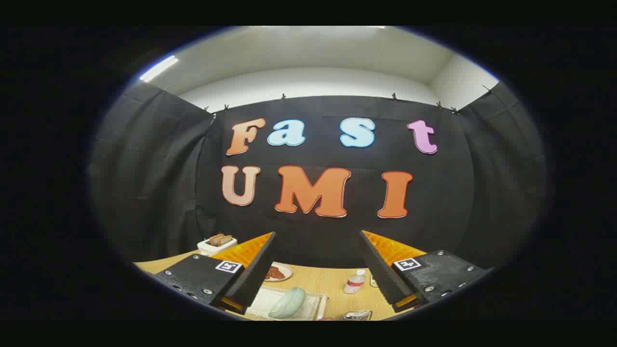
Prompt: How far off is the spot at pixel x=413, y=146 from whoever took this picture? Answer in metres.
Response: I'd say 0.635 metres.

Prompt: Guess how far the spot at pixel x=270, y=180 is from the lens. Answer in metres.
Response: 0.735 metres, roughly.

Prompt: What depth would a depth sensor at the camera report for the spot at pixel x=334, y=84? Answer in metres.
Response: Around 0.784 metres.

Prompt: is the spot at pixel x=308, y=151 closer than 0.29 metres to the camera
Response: No

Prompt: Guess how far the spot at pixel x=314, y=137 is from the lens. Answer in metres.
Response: Somewhere near 0.715 metres.

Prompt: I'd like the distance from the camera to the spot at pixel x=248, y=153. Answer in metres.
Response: Somewhere near 0.771 metres.

